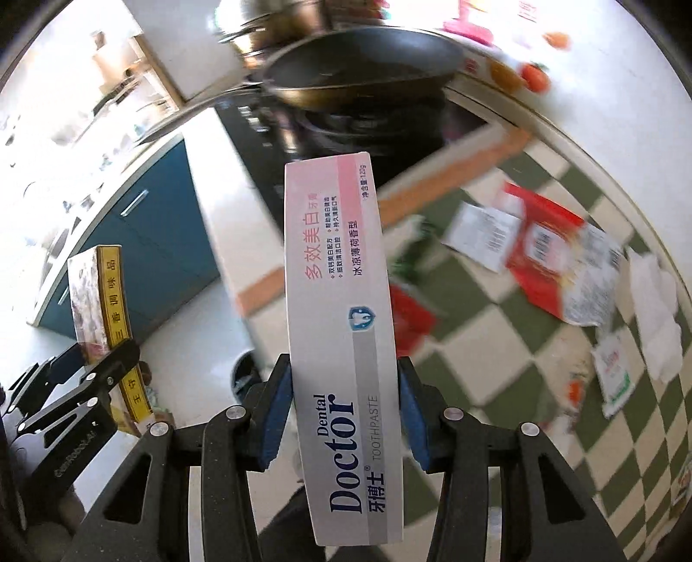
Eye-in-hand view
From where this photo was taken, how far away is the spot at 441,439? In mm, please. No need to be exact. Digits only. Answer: 65
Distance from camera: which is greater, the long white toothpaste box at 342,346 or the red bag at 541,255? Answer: red bag
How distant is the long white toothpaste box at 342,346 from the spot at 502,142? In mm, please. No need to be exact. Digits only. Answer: 407
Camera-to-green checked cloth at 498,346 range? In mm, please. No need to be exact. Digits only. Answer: 226
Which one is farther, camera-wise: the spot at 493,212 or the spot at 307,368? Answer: spot at 493,212
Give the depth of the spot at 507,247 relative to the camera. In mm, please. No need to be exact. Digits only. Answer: 255
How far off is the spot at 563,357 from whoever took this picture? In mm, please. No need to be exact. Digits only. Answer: 202
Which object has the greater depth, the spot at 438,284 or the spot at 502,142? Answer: spot at 502,142
